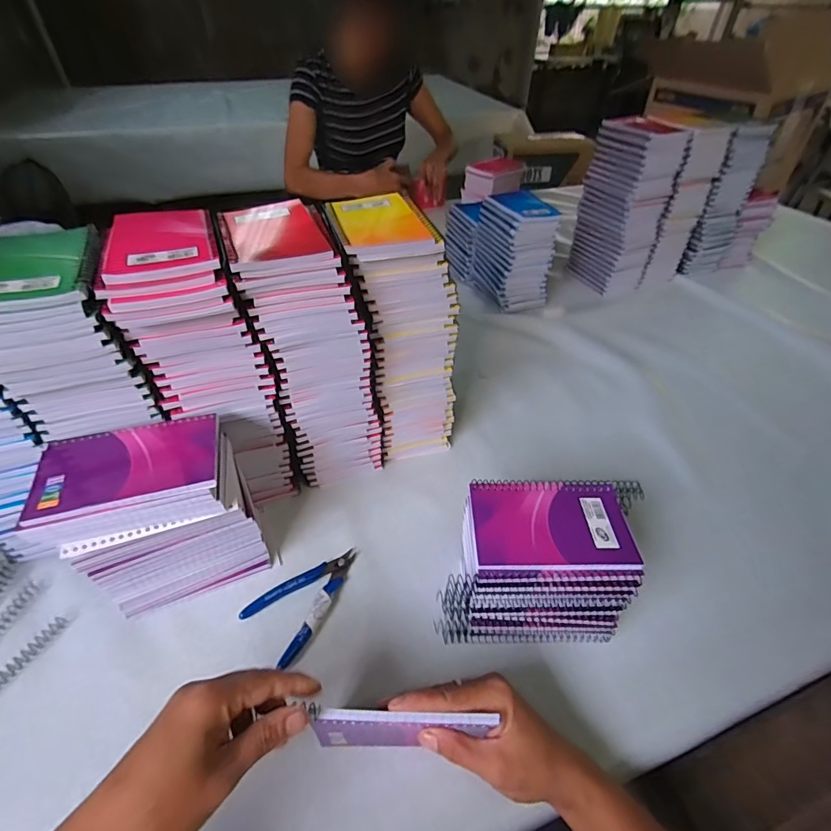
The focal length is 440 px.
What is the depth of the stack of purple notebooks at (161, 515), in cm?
41.0
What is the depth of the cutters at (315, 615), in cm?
44.0
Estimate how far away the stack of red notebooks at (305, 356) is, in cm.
48.5
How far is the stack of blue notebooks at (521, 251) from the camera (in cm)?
83.7
